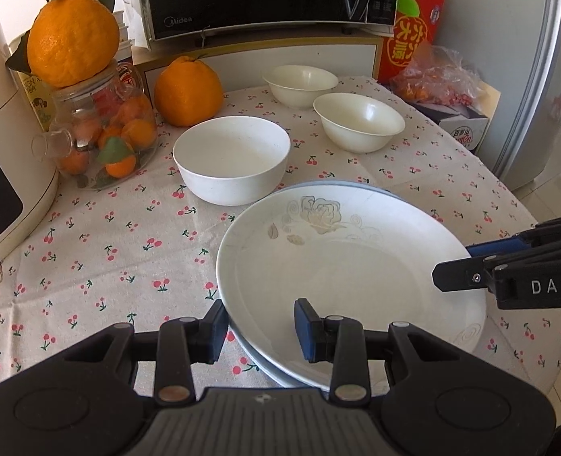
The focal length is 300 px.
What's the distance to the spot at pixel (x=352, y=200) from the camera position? 0.216 meters
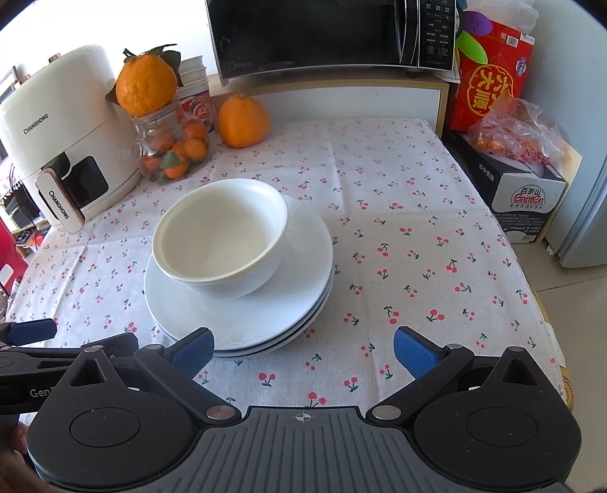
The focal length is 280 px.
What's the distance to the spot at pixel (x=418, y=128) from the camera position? 0.475 meters
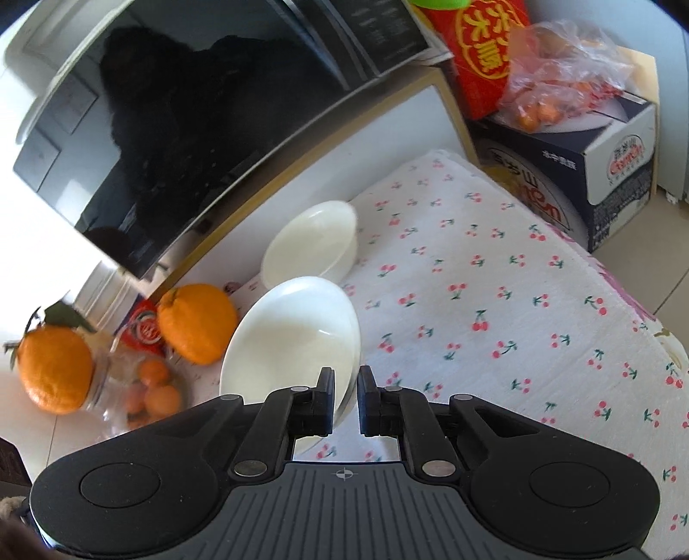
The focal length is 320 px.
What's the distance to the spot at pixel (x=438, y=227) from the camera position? 0.294 meters
